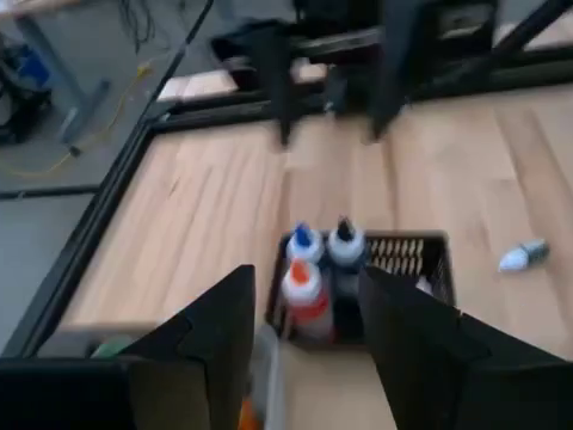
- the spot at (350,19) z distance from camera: 250mm
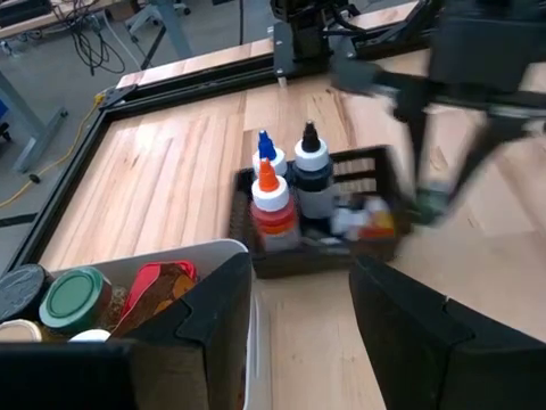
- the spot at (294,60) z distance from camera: 579mm
